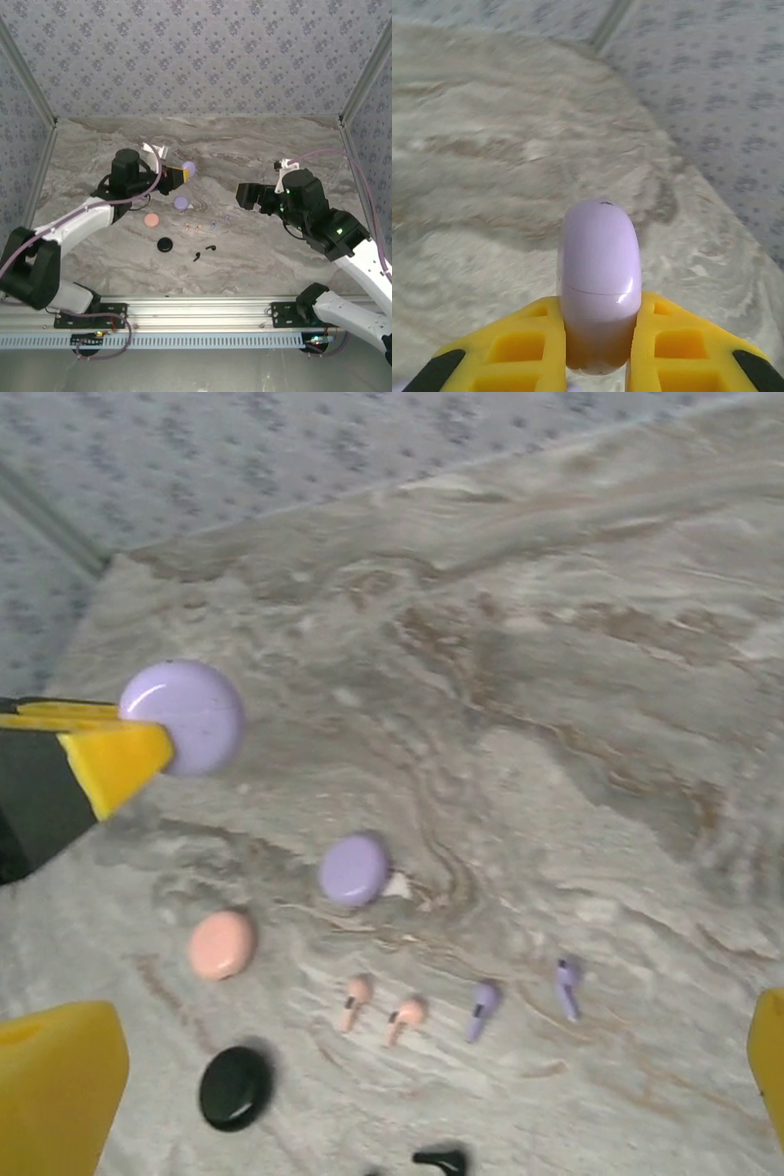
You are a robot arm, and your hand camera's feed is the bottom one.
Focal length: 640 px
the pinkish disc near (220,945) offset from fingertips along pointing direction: 28.4 cm
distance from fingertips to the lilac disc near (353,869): 33.7 cm
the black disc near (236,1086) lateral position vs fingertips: left by 12.0 cm
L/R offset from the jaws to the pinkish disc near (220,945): left by 14.5 cm
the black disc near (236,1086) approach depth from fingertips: 20.5 cm
